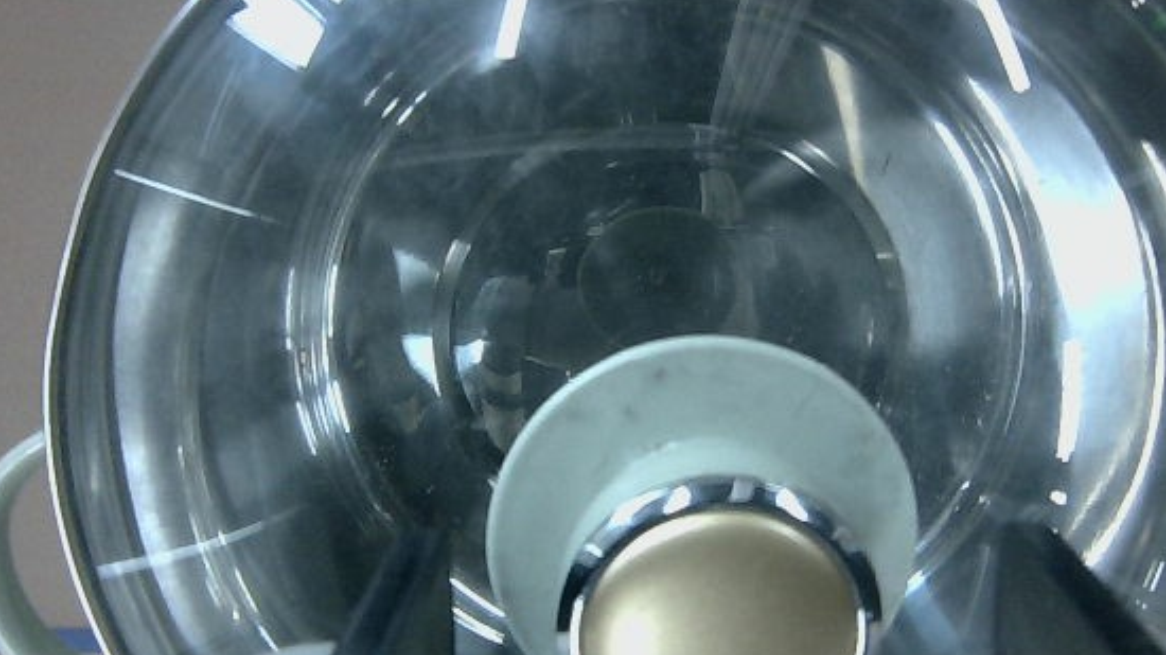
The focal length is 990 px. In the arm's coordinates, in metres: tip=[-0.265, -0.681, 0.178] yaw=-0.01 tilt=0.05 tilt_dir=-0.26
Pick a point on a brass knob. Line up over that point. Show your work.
Brass knob: pixel (732, 632)
Spot straight below the gripper: (722, 563)
Gap right in the picture ≈ -0.001 m
Gap up in the picture ≈ 0.001 m
Picture right, in the arm's axes = (cos(yaw), sin(yaw)) = (cos(-0.01), sin(-0.01)) = (1.000, -0.010)
Picture up, in the arm's axes = (-sin(yaw), cos(yaw)) = (0.010, 1.000)
Move = gap right × picture right + gap up × picture up = -0.001 × (1.000, -0.010) + 0.001 × (0.010, 1.000) = (-0.001, 0.001) m
Target = tip + move = (-0.265, -0.681) + (-0.001, 0.001) = (-0.266, -0.680) m
Length of the move = √((-0.001)² + 0.001²) = 0.001 m
Already lined up (within 0.02 m)? 0.001 < 0.02, so yes
